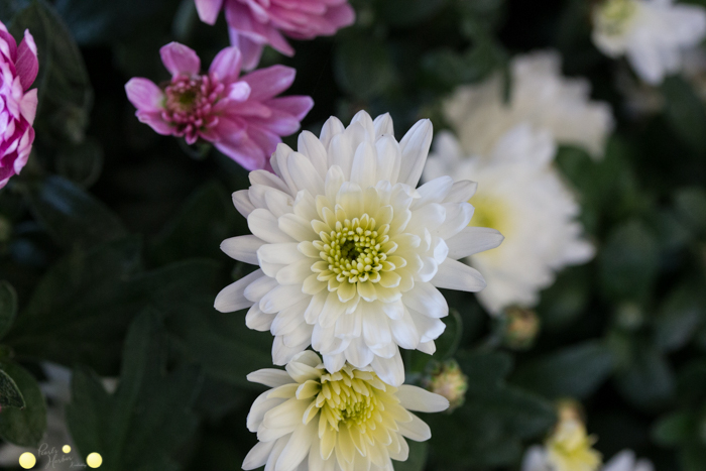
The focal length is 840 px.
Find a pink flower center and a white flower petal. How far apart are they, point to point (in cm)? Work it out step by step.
Pink flower center: at (193, 105), depth ≈ 19.3 cm
White flower petal: at (415, 151), depth ≈ 17.8 cm
Difference in the image plane ≈ 5.1 cm
Depth difference = 19.3 - 17.8 = 1.5 cm
Total distance = √(difference in the image plane² + depth difference²) = √(5.1² + 1.5²) = 5.3 cm
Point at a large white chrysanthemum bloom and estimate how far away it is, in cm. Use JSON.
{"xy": [354, 247], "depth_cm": 18.5}
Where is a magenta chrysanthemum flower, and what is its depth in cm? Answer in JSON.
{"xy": [220, 105], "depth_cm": 19.3}
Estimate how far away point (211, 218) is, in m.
0.234
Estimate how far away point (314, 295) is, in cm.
17.8
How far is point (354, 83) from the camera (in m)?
0.263
